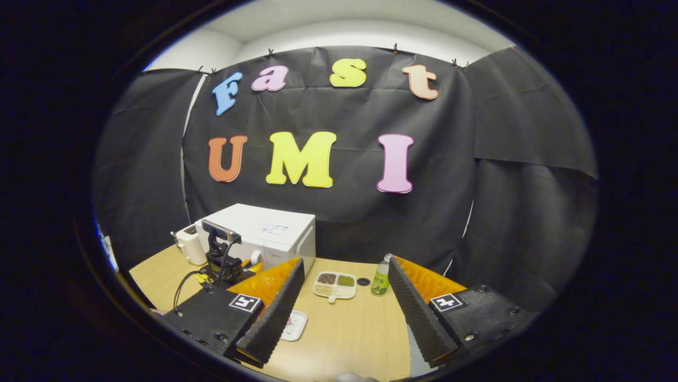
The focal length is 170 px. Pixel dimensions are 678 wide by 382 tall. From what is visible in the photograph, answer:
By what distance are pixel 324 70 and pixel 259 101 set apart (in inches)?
16.33

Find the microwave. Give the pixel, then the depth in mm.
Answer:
(270,233), 490 mm

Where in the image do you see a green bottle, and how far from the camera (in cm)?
(380, 276), 47.6 cm

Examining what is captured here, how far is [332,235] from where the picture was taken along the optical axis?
0.816 meters

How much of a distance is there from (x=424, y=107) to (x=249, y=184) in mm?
1009

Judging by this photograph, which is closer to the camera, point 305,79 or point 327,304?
point 327,304

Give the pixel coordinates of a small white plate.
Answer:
[292,324]

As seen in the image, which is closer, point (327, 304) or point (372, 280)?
point (327, 304)

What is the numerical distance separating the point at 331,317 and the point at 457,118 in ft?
3.668

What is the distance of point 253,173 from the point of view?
79.3 centimetres

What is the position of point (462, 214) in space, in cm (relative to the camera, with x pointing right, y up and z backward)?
(63.6, -11.5, -71.3)

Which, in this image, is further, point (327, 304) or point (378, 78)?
point (378, 78)

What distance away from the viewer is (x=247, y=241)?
426 mm

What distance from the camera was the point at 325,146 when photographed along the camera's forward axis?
75.9 centimetres

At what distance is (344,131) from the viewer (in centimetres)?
74.0

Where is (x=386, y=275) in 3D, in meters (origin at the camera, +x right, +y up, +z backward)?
(0.143, -0.288, -0.470)

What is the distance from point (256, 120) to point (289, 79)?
1.094ft

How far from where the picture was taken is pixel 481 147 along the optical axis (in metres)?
0.581

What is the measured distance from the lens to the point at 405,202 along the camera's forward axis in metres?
0.749

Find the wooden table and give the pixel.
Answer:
(349, 335)

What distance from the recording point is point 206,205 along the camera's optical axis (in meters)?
0.858
